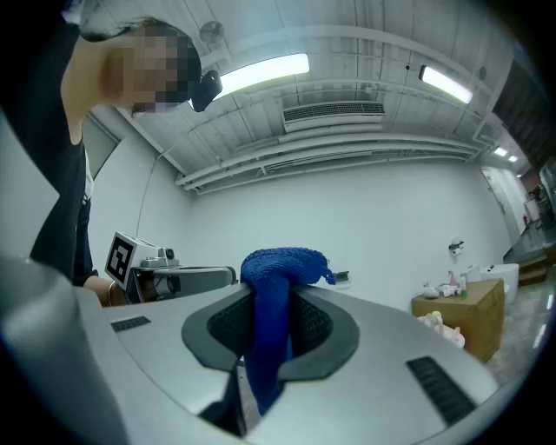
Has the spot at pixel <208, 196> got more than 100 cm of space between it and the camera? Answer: yes
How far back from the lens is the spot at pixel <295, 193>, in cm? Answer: 181.0 cm
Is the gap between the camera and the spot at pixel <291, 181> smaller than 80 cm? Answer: no
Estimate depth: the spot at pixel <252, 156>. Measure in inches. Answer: 62.6 in
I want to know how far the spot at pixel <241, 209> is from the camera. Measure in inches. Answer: 76.1 in
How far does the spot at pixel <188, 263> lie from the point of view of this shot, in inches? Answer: 71.2 in
